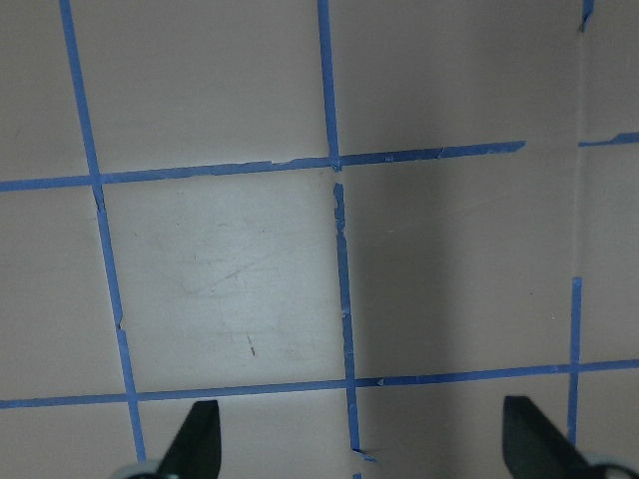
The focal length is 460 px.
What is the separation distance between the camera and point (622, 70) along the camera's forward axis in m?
0.438

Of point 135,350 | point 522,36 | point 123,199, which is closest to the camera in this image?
point 522,36

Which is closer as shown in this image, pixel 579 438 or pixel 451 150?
pixel 451 150

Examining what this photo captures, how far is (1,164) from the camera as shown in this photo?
0.462 metres

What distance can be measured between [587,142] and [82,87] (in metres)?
0.494

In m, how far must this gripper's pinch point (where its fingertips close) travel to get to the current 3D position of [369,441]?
0.399

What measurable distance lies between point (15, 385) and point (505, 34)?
2.058ft

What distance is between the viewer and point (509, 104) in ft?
1.463

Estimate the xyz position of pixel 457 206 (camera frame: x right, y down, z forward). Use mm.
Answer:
(136, -36, 466)

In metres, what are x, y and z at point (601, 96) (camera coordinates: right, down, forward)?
(0.268, -0.140, 0.443)

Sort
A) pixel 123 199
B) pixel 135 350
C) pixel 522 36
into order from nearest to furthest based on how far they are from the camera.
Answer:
pixel 522 36, pixel 123 199, pixel 135 350

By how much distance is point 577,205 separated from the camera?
0.465 metres

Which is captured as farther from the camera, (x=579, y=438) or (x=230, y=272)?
(x=579, y=438)

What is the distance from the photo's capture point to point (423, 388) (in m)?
0.507

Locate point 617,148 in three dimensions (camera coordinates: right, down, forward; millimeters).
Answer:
(290, -92, 453)

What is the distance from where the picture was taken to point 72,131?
1.492ft

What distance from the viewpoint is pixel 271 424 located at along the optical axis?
20.38 inches

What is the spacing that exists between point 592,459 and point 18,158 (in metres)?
0.697

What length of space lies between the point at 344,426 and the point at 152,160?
352 millimetres

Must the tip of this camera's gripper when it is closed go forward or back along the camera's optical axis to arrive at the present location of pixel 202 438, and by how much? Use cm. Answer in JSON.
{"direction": "back", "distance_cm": 3.6}

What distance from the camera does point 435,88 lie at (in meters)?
0.444

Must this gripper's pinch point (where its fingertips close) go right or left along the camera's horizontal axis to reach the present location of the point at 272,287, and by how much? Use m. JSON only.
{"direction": "left", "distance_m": 0.065}

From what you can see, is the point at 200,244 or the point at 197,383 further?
the point at 197,383

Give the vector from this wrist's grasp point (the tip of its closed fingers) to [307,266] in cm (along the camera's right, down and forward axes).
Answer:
(-2.8, -3.1, 32.0)

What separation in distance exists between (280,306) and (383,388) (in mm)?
146

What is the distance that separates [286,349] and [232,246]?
12.6 cm

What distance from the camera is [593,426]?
1.688 feet
